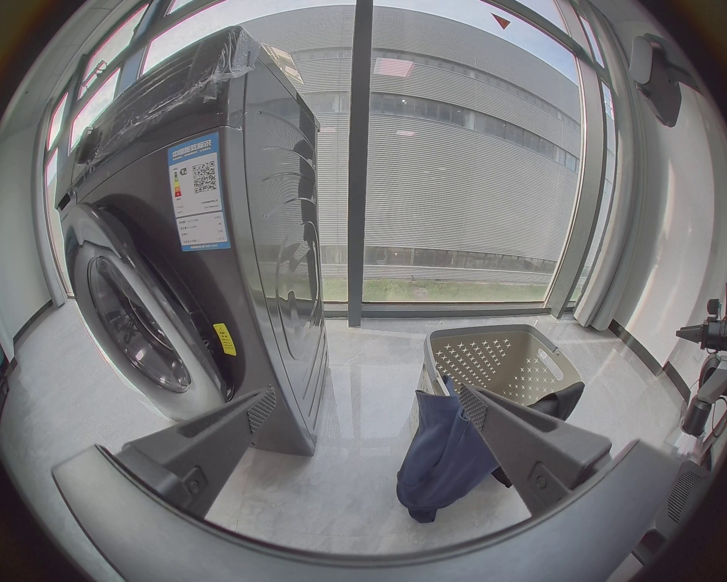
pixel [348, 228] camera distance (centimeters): 79.1
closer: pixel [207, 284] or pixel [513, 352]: pixel [207, 284]
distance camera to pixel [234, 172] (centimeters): 14.7
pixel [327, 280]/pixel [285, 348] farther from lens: pixel [327, 280]
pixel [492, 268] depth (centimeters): 107.7
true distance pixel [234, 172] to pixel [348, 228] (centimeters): 66.3
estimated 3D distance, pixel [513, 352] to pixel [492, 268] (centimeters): 72.9
